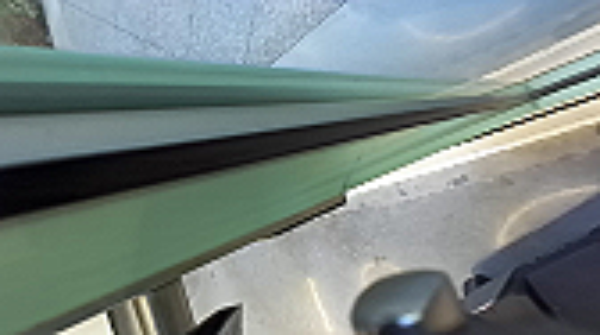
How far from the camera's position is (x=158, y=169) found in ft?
0.435

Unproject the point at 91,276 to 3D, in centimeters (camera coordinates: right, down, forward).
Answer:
(-8.2, 4.3, 12.7)

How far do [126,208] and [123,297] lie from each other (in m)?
0.045

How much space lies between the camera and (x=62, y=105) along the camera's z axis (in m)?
0.125

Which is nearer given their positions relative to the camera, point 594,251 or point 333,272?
point 594,251

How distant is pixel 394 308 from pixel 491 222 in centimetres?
98.2

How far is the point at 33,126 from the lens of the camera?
111 mm

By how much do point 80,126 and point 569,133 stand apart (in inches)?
41.07

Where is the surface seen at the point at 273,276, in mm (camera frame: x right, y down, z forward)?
(-139, 584, 1726)

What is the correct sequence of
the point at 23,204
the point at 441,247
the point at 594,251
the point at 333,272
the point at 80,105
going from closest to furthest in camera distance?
the point at 23,204 → the point at 80,105 → the point at 594,251 → the point at 441,247 → the point at 333,272

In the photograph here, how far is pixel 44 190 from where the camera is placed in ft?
0.340

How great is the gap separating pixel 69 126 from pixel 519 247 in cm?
107.3

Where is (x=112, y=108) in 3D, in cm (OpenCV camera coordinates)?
(-8.0, -2.5, 13.9)

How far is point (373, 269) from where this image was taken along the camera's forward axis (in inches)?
51.10

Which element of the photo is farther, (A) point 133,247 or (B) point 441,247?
(B) point 441,247

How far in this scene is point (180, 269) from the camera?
0.161 m

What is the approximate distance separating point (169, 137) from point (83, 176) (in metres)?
0.038

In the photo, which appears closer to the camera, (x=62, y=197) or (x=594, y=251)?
(x=62, y=197)

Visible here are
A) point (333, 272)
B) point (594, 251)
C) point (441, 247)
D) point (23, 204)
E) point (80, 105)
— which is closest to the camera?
point (23, 204)

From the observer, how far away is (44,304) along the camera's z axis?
11.5 centimetres

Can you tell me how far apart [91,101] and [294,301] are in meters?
1.678

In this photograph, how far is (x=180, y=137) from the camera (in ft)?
0.474

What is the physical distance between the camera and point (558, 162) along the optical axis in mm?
845
